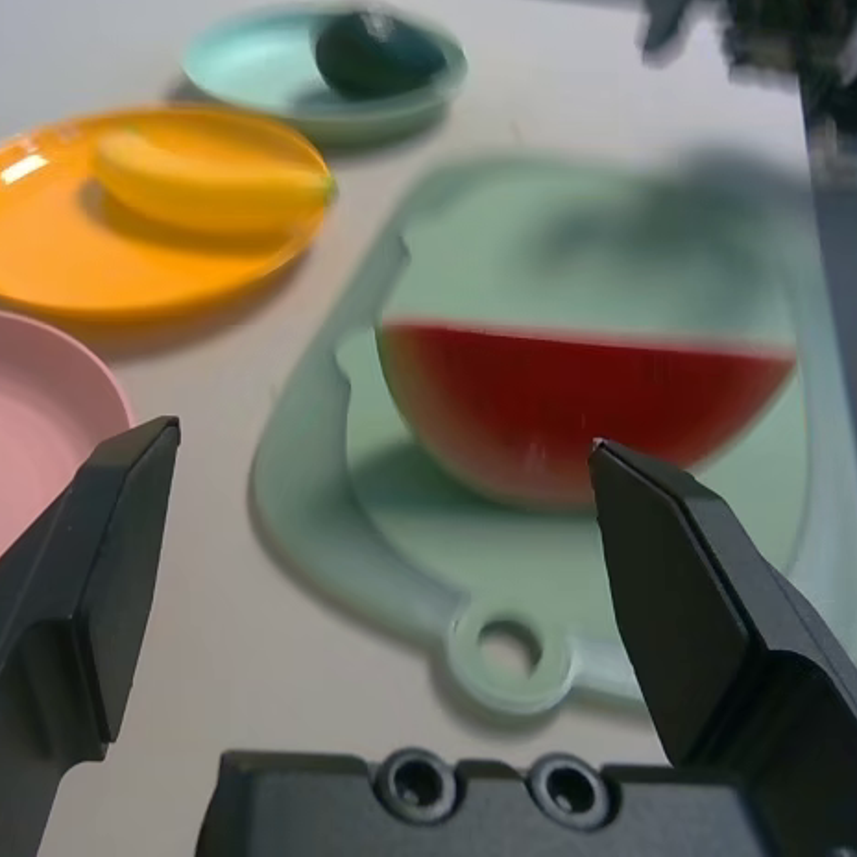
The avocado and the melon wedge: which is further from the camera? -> avocado
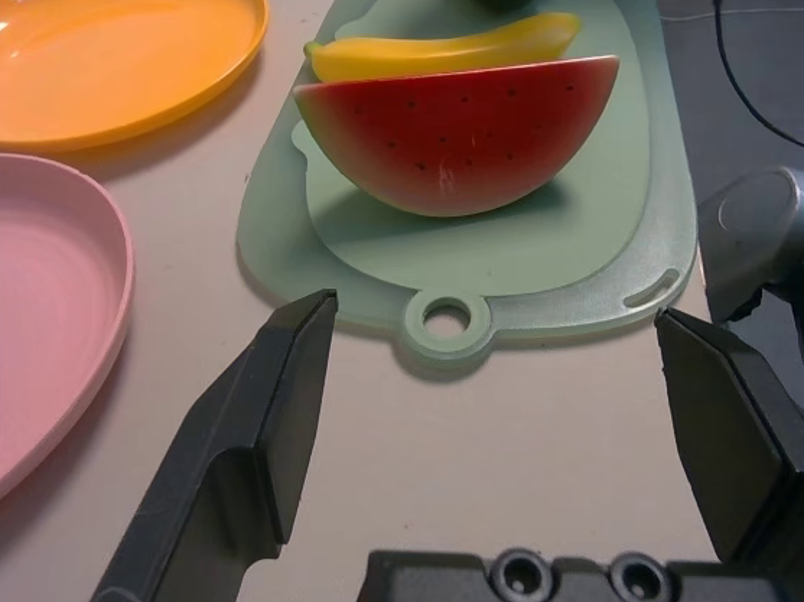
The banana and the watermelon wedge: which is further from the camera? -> banana
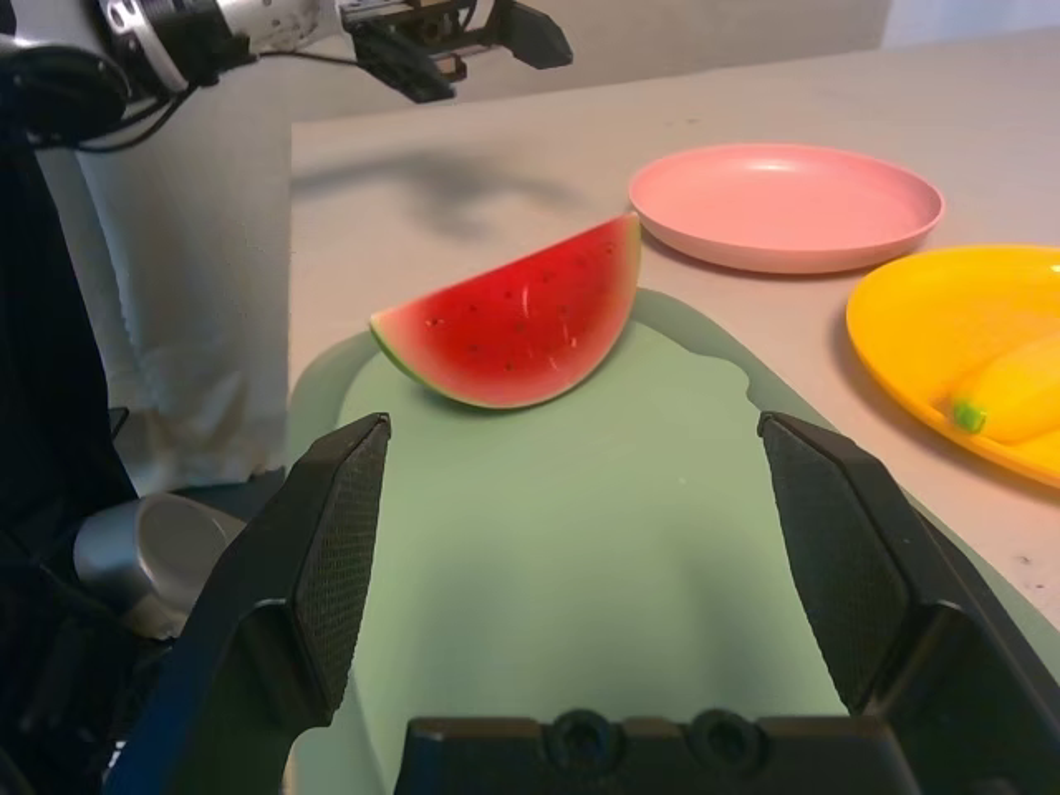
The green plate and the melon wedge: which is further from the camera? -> melon wedge
